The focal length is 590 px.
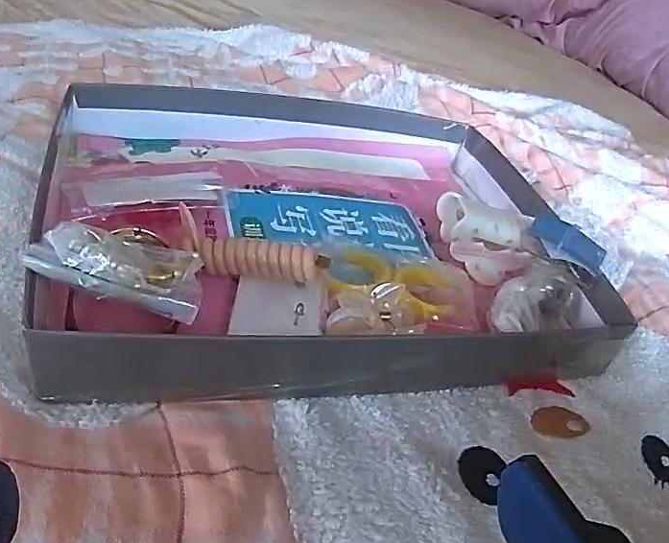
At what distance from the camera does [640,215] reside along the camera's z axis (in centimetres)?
49.7

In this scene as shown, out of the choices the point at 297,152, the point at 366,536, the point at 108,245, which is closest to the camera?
the point at 366,536

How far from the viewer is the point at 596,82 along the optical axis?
1.060m

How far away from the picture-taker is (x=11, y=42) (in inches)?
19.37

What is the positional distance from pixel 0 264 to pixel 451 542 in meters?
0.237

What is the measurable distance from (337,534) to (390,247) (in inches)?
7.49

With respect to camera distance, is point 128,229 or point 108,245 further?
point 128,229

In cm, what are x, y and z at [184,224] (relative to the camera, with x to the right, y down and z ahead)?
(-7.2, -2.3, 27.8)

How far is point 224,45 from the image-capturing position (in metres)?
0.567

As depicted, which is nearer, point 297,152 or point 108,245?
point 108,245

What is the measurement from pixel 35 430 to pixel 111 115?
0.795 feet

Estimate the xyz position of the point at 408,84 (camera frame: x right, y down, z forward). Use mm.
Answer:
(71, -171, 524)

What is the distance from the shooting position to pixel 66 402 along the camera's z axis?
20.6 centimetres

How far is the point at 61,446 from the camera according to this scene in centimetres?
18.7

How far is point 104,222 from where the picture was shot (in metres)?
0.270

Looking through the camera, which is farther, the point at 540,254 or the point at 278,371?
the point at 540,254

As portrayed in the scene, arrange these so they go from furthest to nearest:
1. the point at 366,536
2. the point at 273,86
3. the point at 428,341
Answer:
the point at 273,86, the point at 428,341, the point at 366,536

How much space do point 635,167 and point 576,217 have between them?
0.186 m

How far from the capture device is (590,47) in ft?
3.804

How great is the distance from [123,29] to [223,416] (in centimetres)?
51.9

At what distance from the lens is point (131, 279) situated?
8.51 inches

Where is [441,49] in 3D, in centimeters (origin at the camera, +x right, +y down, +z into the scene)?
(16.9, -33.8, 85.2)

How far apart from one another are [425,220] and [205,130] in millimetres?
160
